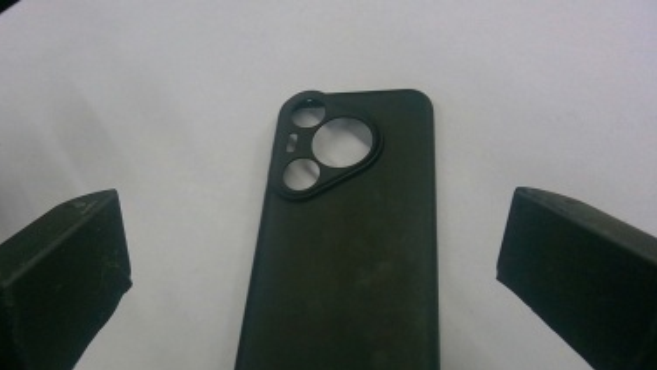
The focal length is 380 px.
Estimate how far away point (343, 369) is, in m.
0.140
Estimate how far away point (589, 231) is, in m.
0.067
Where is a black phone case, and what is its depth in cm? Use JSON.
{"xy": [339, 348], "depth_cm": 14.4}
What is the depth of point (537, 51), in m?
0.192
